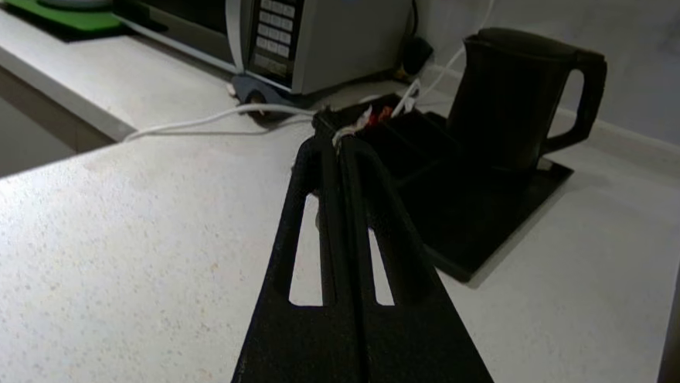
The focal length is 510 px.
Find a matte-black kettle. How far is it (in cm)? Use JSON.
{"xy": [520, 63], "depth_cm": 60.7}
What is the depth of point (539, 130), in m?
0.66
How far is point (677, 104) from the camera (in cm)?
79.3
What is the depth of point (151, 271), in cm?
44.9
